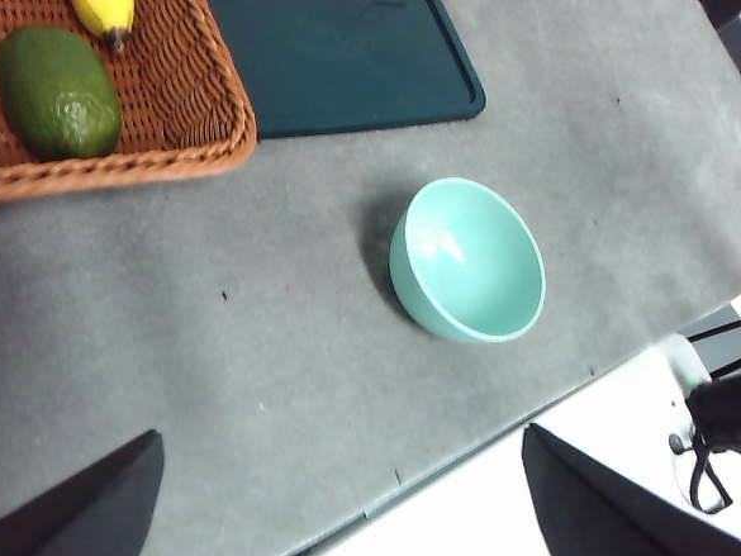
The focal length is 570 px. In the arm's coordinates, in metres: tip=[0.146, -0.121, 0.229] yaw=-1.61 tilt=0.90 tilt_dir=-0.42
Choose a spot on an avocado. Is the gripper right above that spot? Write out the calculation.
Avocado: at (61, 107)
Where the gripper would land: (167, 529)
Gap right in the picture ≈ -0.088 m
Gap up in the picture ≈ 0.182 m
Picture right, in the arm's axes = (cos(yaw), sin(yaw)) = (cos(-1.61), sin(-1.61)) = (-0.039, -0.999)
Picture up, in the arm's axes = (-sin(yaw), cos(yaw)) = (0.999, -0.039)
Move = gap right × picture right + gap up × picture up = -0.088 × (-0.039, -0.999) + 0.182 × (0.999, -0.039) = (0.185, 0.081) m
Goal = tip + move = (0.146, -0.121) + (0.185, 0.081) = (0.331, -0.040) m
Distance to move = √(0.185² + 0.081²) = 0.202 m
Lined up (within 0.02 m)? 0.202 ≥ 0.02, so no
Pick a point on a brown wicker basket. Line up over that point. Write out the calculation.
Brown wicker basket: at (190, 127)
Where the gripper would land: (167, 529)
Gap right in the picture ≈ -0.024 m (measured parallel to the ground, though from here the point appears right of the landing spot)
Gap up in the picture ≈ 0.224 m
Picture right, in the arm's axes = (cos(yaw), sin(yaw)) = (cos(-1.61), sin(-1.61)) = (-0.039, -0.999)
Picture up, in the arm's axes = (-sin(yaw), cos(yaw)) = (0.999, -0.039)
Move = gap right × picture right + gap up × picture up = -0.024 × (-0.039, -0.999) + 0.224 × (0.999, -0.039) = (0.225, 0.015) m
Goal = tip + move = (0.146, -0.121) + (0.225, 0.015) = (0.371, -0.106) m
Distance to move = √(0.225² + 0.015²) = 0.225 m
Already lined up (within 0.02 m)? 0.225 ≥ 0.02, so no
